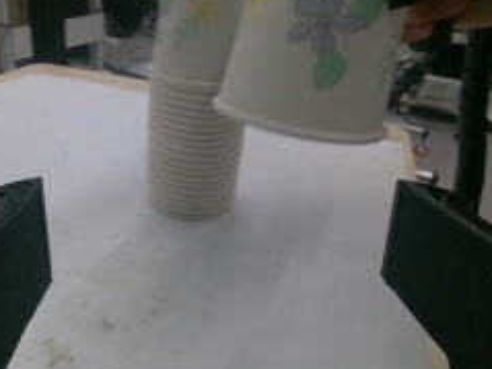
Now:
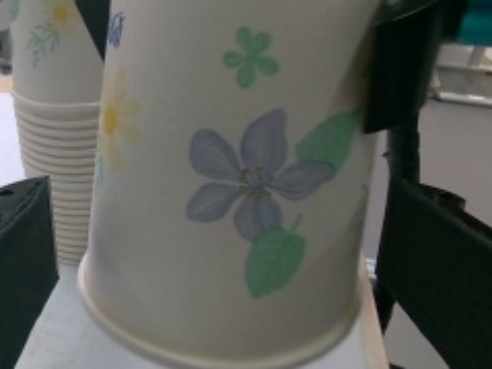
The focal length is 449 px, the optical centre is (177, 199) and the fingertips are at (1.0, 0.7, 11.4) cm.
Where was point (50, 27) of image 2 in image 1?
[193, 22]
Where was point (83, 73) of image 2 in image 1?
[214, 58]
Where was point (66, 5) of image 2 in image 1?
[208, 5]
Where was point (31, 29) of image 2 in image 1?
[177, 23]
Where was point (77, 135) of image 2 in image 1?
[207, 108]
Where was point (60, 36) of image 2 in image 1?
[200, 28]
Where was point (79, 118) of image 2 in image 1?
[206, 94]
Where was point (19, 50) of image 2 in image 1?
[164, 39]
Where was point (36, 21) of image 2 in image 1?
[182, 17]
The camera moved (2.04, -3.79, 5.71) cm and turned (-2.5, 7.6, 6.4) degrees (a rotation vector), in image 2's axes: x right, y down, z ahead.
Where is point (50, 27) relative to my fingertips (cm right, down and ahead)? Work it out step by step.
Same point in image 1: (193, 22)
Lens distortion: small
Without the rotation = (193, 22) rotated by (2.5, -7.6, -6.4) degrees = (112, 0)
Parallax in x = 112 - 50 = 62 px
Pixels from centre = 112 - 177 = -65 px
Depth = (focal length * move right - pixels from centre * move ahead) / parallax = (449 * 2.04 - (-65) * 5.71) / 62 = (915.96 - (-371.15)) / 62 = 1287.11 / 62 = 20.8 cm
Right of the camera = (x - centre x) * depth / focal length = (50 - 177) * 20.8 / 449 = -5.9 cm
Down from the camera = (y - centre y) * depth / focal length = (27 - 199) * 20.8 / 449 = -8.0 cm
Offset = (right, down, depth) - fingertips = (-5.9, -8.0, 20.8) - (1.0, 0.7, 11.4) = (-6.9, -8.7, 9.4) cm
Is that point where the fingertips would close? no
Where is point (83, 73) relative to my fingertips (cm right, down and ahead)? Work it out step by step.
Same point in image 1: (214, 58)
Lens distortion: small
Without the rotation = (214, 58) rotated by (2.5, -7.6, -6.4) degrees = (137, 36)
Parallax in x = 137 - 83 = 54 px
Pixels from centre = 137 - 177 = -40 px
Depth = (focal length * move right - pixels from centre * move ahead) / parallax = (449 * 2.04 - (-40) * 5.71) / 54 = (915.96 - (-228.4)) / 54 = 1144.36 / 54 = 21.2 cm
Right of the camera = (x - centre x) * depth / focal length = (83 - 177) * 21.2 / 449 = -4.4 cm
Down from the camera = (y - centre y) * depth / focal length = (73 - 199) * 21.2 / 449 = -5.9 cm
Offset = (right, down, depth) - fingertips = (-4.4, -5.9, 21.2) - (1.0, 0.7, 11.4) = (-5.4, -6.6, 9.8) cm
Is that point where the fingertips would close? no
